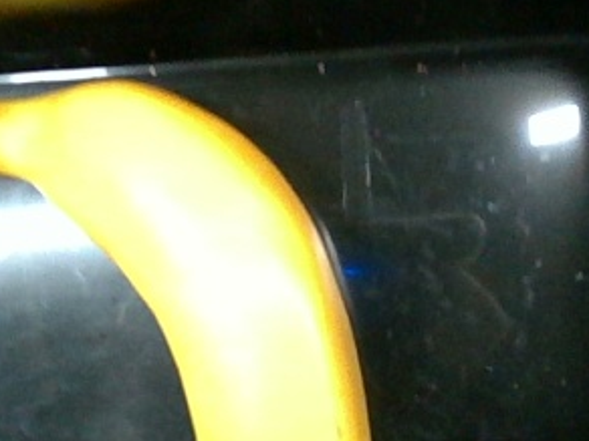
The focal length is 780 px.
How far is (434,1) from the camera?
0.523ft

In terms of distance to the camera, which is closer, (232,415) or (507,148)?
(232,415)

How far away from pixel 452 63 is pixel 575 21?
1.17 inches

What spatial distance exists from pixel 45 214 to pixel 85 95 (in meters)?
0.043

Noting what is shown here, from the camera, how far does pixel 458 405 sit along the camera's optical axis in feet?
0.599

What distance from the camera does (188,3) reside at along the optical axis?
0.517ft

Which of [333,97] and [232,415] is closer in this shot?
[232,415]

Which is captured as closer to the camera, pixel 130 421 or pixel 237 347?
pixel 237 347

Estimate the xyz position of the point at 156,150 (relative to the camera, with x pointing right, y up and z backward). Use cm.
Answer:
(-2.6, 1.4, -15.4)

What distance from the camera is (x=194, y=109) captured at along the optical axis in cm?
16.3

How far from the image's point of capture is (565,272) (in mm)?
180

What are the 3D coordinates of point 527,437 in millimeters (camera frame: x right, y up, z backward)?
(55, -51, -180)

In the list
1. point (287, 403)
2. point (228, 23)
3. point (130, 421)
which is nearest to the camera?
point (287, 403)

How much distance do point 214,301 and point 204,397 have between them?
0.018 metres

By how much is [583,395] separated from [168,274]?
10.1 cm

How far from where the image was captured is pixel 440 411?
0.600 ft

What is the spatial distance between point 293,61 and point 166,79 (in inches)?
1.23

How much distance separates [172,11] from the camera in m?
0.163

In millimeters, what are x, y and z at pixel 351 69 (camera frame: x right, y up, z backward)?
(14, 36, -188)

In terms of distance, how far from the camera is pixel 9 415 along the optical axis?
0.639 feet

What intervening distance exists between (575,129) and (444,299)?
2.01 inches

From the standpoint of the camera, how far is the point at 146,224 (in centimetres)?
15.2

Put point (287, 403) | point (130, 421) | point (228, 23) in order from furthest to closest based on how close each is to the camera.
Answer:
1. point (130, 421)
2. point (228, 23)
3. point (287, 403)
